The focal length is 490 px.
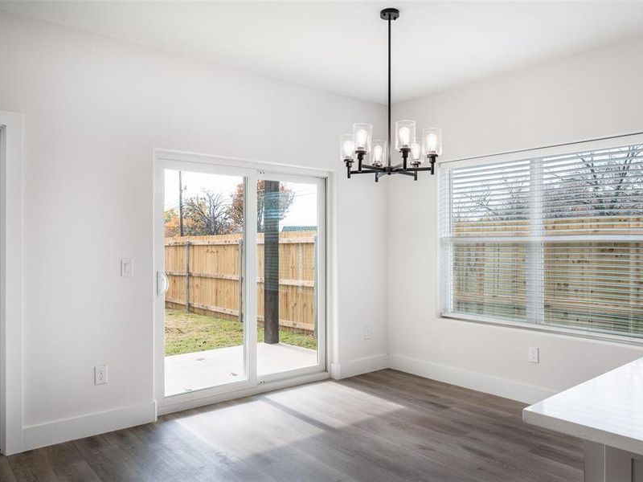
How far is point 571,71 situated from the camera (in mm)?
3749

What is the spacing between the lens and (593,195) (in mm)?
3703

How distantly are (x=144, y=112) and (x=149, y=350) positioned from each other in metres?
1.74

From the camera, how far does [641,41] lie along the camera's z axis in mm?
3390

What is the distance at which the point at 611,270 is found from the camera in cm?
362

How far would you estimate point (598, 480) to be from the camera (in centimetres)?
132

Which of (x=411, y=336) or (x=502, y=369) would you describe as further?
(x=411, y=336)

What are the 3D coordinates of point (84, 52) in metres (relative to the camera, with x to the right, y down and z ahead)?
(-1.60, -1.28, 3.33)

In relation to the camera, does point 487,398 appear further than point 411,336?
No

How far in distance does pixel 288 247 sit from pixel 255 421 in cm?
162

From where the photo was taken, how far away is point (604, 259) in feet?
12.0

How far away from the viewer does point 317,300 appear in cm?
475

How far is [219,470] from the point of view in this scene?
2769mm

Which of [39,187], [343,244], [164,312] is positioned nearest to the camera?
[39,187]

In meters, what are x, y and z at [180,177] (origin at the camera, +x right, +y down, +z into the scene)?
(-1.11, -0.50, 3.88)

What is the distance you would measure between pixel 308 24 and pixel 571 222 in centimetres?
249

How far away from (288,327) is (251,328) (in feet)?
1.39

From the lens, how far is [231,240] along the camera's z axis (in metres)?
4.16

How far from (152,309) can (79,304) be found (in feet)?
1.63

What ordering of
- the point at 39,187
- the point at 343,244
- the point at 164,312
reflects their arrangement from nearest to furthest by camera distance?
1. the point at 39,187
2. the point at 164,312
3. the point at 343,244

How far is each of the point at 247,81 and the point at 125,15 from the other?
1.19m

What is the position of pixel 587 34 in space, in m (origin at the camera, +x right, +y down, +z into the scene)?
(1.84, -1.42, 3.37)

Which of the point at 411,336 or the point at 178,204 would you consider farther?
the point at 411,336
